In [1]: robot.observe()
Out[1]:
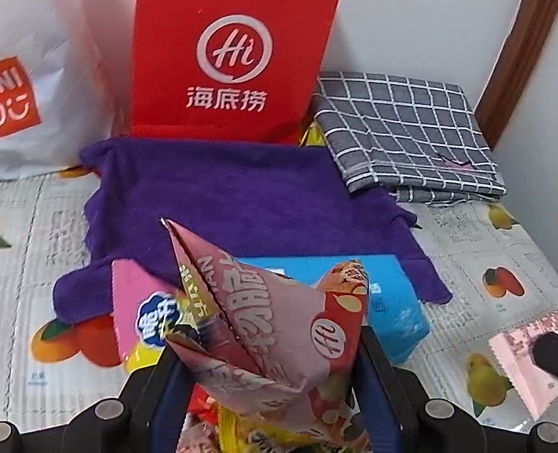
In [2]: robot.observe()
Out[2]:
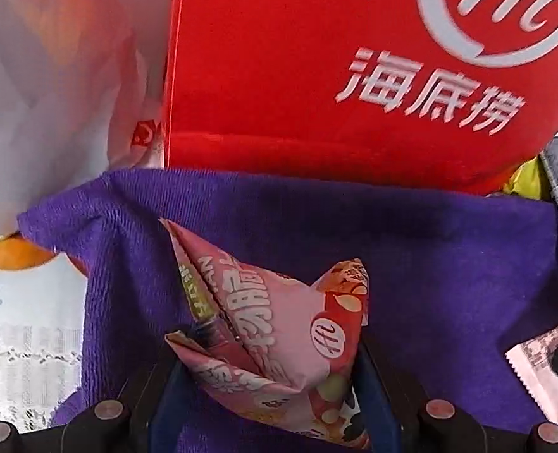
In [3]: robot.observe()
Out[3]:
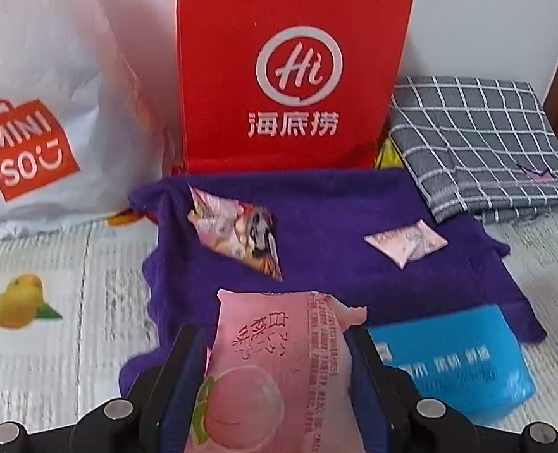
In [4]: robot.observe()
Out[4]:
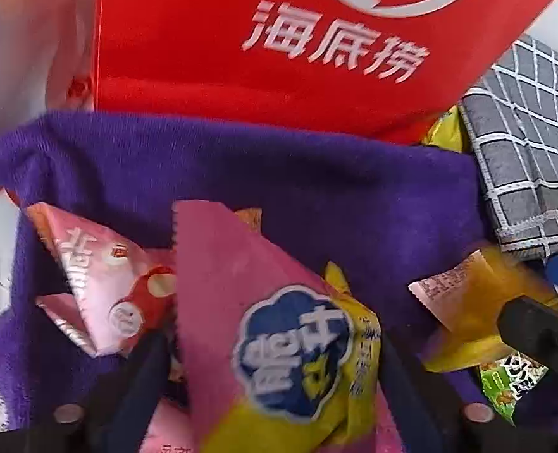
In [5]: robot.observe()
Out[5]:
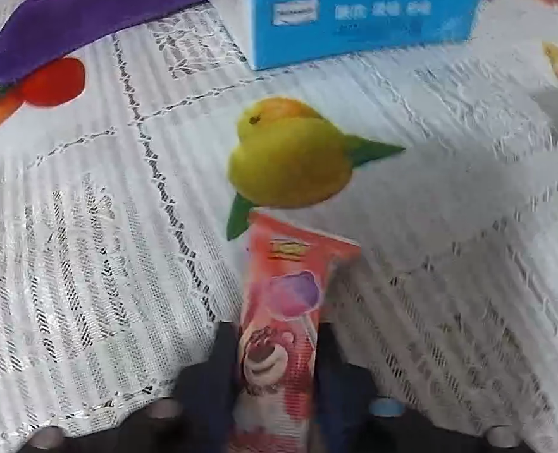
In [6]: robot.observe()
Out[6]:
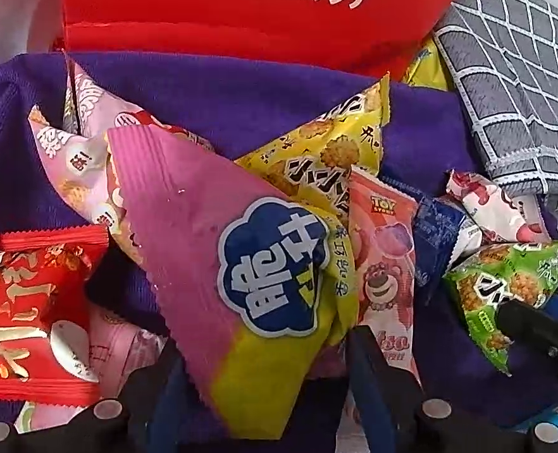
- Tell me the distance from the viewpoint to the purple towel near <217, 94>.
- 206 millimetres
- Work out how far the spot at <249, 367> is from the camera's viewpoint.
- 101 millimetres
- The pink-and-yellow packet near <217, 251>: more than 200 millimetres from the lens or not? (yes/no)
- no
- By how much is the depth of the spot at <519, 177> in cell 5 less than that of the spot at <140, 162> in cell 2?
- 28 millimetres
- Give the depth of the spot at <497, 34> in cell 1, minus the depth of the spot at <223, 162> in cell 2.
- 443 millimetres
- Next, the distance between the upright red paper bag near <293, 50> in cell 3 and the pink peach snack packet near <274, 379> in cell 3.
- 309 millimetres
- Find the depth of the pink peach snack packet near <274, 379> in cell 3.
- 102 millimetres
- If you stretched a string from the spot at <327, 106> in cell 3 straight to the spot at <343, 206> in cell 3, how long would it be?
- 115 millimetres
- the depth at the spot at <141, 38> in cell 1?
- 361 millimetres
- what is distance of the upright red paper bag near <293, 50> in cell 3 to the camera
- 334 millimetres
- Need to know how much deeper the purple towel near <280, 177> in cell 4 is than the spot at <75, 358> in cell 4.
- 82 millimetres
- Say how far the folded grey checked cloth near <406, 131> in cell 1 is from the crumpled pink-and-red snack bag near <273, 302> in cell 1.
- 541 millimetres
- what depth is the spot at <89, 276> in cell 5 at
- 132 millimetres
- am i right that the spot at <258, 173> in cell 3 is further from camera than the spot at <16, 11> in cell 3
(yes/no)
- yes
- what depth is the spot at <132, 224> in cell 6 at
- 102 millimetres
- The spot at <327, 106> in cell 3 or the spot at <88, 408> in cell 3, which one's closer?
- the spot at <88, 408> in cell 3
